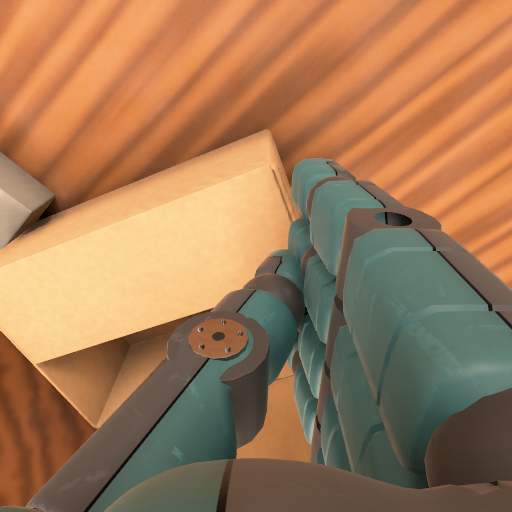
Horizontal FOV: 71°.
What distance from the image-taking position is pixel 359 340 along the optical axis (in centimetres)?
8.2

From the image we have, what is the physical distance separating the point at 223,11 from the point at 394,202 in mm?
212

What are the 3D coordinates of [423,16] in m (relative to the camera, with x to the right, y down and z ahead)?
(0.114, -0.163, 0.245)

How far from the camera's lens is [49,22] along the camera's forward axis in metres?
0.25

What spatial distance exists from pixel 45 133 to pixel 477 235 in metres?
0.38

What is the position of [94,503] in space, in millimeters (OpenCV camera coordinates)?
(-31, 47, 69)

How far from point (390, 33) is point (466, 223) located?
6.78 inches

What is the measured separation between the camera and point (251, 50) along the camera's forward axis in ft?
0.84

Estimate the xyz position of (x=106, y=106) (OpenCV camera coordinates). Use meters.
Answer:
(-0.113, -0.113, 0.273)

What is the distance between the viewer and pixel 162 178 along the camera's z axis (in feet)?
0.88

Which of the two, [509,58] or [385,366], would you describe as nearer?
[385,366]

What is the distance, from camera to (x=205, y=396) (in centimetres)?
9.3

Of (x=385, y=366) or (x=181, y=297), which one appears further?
(x=181, y=297)

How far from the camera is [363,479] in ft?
0.12

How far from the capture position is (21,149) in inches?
11.37

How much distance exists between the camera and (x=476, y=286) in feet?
0.21

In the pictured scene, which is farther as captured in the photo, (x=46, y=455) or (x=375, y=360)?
(x=46, y=455)

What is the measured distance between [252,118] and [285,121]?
0.03 metres

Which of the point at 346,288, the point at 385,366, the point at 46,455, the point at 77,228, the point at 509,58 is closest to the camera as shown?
the point at 385,366

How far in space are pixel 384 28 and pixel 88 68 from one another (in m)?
0.21

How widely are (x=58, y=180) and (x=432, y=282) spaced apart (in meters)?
0.32

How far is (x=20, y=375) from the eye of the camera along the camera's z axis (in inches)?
12.66

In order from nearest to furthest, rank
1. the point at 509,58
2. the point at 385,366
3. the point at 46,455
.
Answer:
1. the point at 385,366
2. the point at 509,58
3. the point at 46,455
